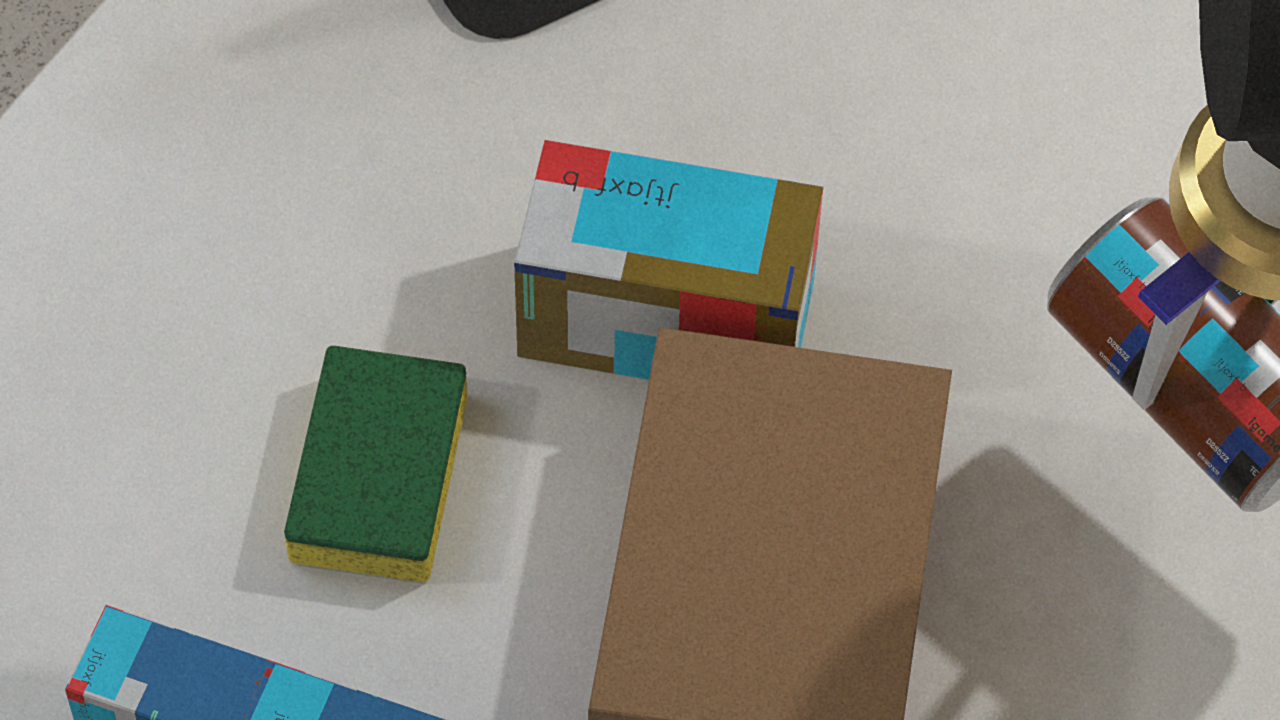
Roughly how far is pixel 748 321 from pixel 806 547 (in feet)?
0.364

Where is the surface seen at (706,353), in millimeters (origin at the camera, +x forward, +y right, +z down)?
(1570, 28, -3)

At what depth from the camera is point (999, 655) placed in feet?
5.174

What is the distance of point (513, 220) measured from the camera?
168.2 centimetres

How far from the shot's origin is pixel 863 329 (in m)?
1.656

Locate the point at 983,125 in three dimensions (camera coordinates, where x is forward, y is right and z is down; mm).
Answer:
(1711, 157, -107)

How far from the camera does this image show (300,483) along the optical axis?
5.196 ft

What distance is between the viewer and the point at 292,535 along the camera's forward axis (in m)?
1.572

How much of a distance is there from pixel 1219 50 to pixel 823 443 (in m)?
0.344

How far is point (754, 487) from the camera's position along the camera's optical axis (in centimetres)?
153.8

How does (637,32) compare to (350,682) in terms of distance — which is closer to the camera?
(350,682)

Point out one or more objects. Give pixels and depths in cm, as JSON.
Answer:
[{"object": "box", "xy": [658, 257], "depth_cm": 157.8}]

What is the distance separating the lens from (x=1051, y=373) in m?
1.646

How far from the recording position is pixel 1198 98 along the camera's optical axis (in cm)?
171.9

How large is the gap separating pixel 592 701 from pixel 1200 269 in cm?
30.2

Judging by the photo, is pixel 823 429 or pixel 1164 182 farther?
pixel 1164 182

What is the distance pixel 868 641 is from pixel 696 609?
0.070m

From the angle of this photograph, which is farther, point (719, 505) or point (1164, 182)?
point (1164, 182)
